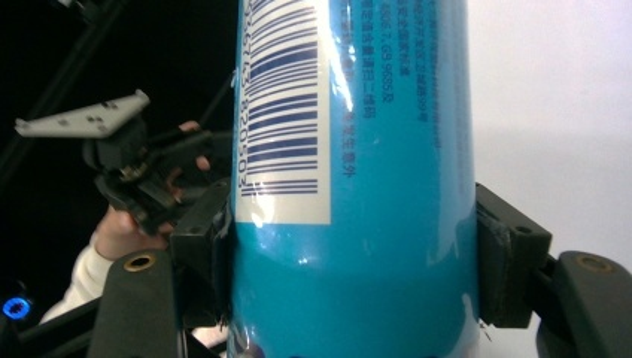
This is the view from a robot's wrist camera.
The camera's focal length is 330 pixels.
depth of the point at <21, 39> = 0.95 m
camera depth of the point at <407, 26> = 0.06 m
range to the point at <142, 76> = 1.07 m
